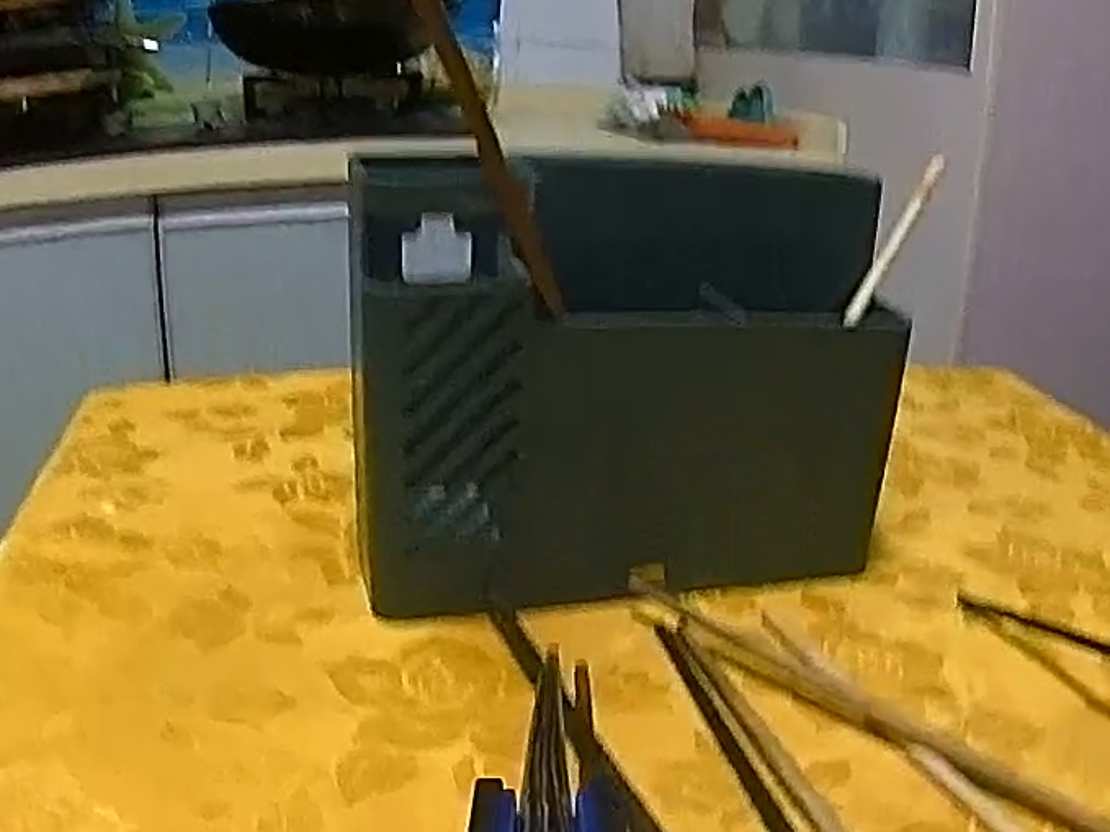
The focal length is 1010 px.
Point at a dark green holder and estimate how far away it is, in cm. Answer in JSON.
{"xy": [666, 448], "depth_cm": 36.3}
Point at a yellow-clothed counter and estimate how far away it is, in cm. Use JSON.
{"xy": [143, 726], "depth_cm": 31.2}
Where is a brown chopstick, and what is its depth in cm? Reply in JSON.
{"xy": [486, 138], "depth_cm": 27.5}
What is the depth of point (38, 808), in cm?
27.4
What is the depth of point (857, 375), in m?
0.37
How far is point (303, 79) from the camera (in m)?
1.13
